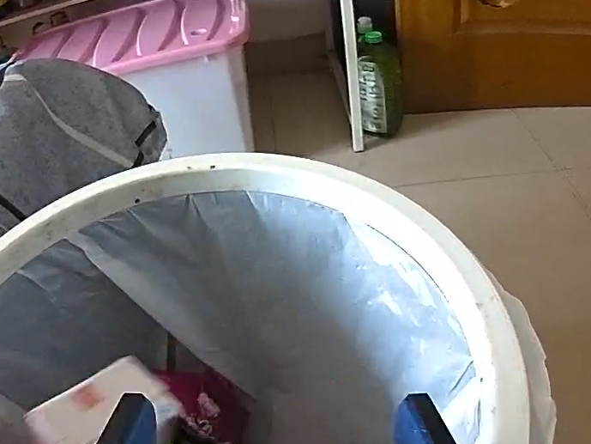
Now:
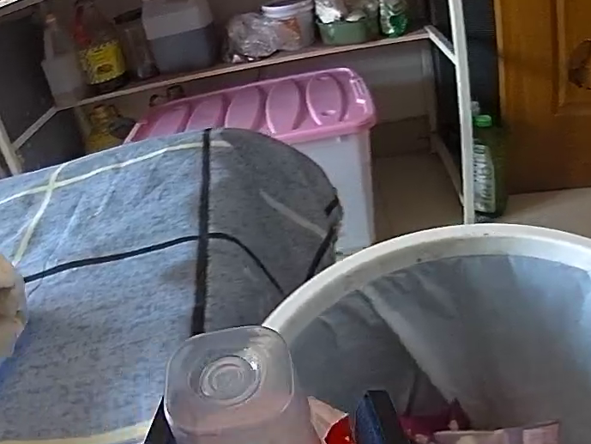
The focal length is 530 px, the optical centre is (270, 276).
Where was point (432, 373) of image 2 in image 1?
[179, 330]
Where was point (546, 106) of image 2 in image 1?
[446, 23]
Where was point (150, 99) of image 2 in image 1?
[33, 27]
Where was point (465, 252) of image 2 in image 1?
[193, 190]
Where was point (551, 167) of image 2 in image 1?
[452, 86]
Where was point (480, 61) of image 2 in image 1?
out of view
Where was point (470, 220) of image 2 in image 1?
[359, 141]
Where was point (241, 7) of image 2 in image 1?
out of view
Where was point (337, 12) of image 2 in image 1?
out of view
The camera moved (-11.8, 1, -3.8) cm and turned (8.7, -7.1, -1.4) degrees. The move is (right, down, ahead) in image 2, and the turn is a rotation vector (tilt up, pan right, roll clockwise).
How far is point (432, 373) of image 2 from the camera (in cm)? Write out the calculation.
Match in image 1: (179, 330)
Lens distortion: too large to triangulate
Depth by eye ~ 31.6 cm
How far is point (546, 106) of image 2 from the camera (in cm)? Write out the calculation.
Match in image 1: (446, 23)
Lens distortion: too large to triangulate
Depth by eye ~ 104.1 cm
